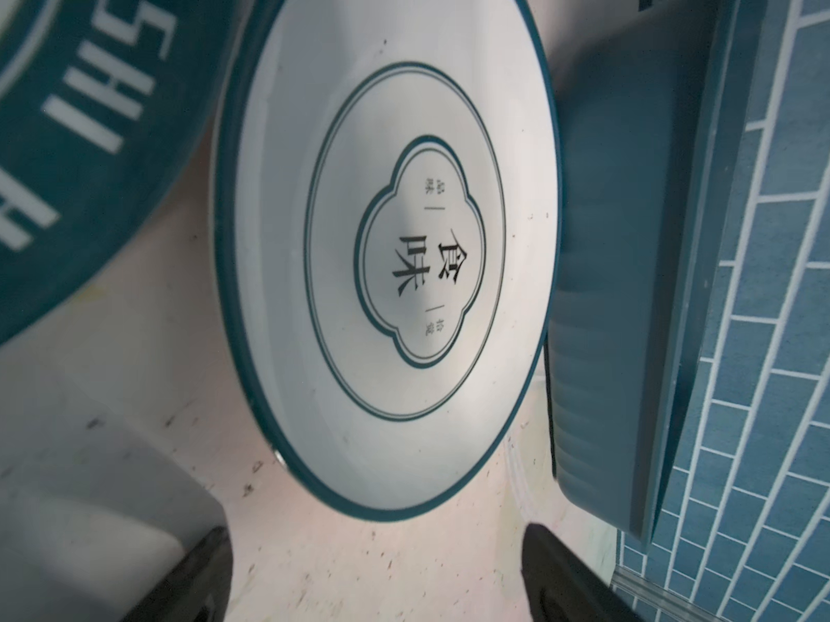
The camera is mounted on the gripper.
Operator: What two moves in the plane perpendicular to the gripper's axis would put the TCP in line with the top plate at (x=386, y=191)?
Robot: right: 0.5 centimeters, up: 7.7 centimeters
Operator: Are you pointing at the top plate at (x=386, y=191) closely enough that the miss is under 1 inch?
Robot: no
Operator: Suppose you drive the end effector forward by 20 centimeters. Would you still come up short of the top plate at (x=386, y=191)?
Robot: no
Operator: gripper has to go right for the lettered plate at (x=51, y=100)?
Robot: no
